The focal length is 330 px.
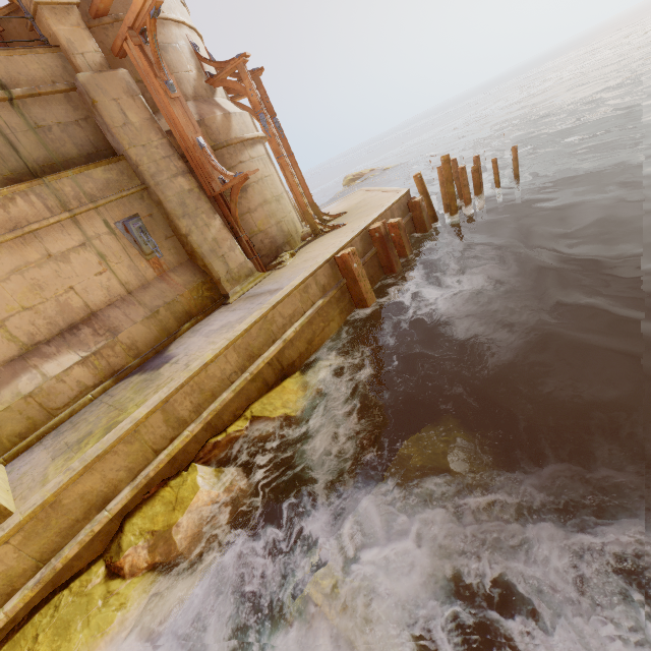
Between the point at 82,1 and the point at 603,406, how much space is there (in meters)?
12.2

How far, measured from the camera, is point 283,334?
6625 mm

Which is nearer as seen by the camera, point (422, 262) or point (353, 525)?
point (353, 525)

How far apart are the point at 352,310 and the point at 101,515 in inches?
242

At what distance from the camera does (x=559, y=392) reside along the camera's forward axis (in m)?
4.95

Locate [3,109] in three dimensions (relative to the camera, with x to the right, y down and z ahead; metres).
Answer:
(-5.81, -3.90, 5.87)

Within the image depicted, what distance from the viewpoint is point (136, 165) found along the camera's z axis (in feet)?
23.1

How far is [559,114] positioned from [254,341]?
30.0 m

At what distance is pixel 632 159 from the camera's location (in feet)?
36.9

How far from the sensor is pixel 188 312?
7.64m

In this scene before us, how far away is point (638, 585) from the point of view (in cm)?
280

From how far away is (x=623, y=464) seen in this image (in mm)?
3816

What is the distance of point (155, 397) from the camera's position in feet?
16.1

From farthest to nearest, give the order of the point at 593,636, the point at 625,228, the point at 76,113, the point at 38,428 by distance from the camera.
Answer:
the point at 625,228
the point at 76,113
the point at 38,428
the point at 593,636

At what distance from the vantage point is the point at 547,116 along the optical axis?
82.6 feet

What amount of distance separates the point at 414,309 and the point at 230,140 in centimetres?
662

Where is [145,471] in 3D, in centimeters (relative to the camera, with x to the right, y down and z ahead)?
(-254, 207, 461)

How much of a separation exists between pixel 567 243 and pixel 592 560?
7.82 metres

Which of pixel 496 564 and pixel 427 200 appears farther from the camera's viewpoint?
pixel 427 200

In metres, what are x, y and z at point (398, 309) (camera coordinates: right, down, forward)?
(2.08, -0.45, 9.30)

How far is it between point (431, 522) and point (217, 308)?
21.2 ft

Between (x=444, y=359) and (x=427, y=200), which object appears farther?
(x=427, y=200)

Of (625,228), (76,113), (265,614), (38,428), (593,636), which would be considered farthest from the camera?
(625,228)
